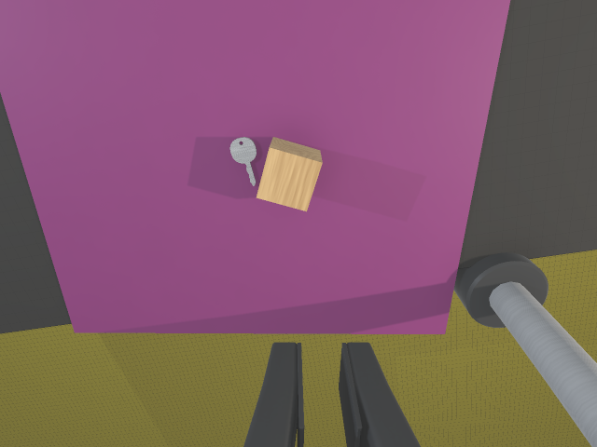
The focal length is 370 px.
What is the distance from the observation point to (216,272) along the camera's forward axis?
43.2cm

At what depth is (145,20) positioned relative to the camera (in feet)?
1.076

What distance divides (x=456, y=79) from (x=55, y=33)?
364 mm

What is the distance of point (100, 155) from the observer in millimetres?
378

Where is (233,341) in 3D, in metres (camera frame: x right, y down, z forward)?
(-0.263, 0.479, 1.520)

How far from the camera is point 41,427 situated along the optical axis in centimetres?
174.0

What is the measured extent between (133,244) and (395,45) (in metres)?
0.337

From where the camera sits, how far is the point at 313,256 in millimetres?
422

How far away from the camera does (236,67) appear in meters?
0.343

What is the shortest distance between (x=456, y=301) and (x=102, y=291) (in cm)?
131.1

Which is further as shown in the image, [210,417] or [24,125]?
[210,417]

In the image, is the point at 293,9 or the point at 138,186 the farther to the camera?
the point at 138,186

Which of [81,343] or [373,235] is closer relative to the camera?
[373,235]

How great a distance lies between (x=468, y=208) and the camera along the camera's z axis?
0.396 metres

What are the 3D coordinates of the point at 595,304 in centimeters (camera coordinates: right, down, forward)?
(113.3, 30.8, 142.8)

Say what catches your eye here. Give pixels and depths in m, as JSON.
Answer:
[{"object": "key", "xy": [244, 154], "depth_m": 0.372}, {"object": "cube", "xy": [289, 174], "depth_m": 0.333}]

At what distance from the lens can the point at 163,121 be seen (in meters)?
0.363

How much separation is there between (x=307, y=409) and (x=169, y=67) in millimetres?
1656
